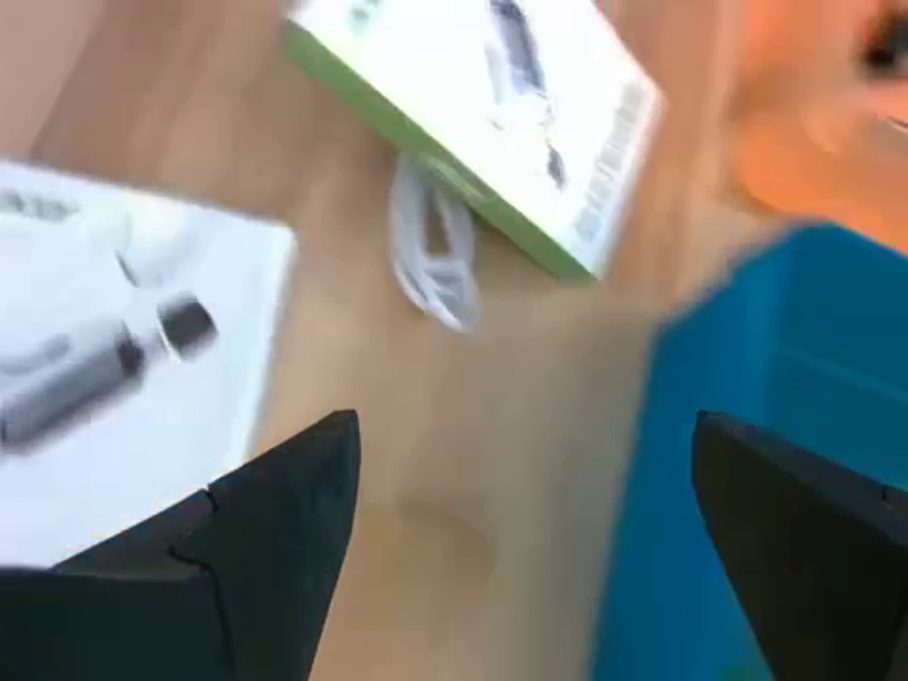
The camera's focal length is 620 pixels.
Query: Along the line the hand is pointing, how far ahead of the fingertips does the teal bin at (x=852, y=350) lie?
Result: In the gripper's forward direction, the gap from the tips to the teal bin at (x=852, y=350) measures 11.7 cm.
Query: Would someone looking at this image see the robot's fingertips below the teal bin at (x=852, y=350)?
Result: Yes.
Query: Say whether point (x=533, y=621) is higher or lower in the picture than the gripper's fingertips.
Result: Point (x=533, y=621) is lower in the picture.
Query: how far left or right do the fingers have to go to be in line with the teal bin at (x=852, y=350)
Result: The arm's lateral step to align the jaws with the teal bin at (x=852, y=350) is 12.8 cm right.
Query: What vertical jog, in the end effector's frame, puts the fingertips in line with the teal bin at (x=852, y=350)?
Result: The up/down offset of the teal bin at (x=852, y=350) from the tool axis, in the end effector's frame, is 2.8 cm down.
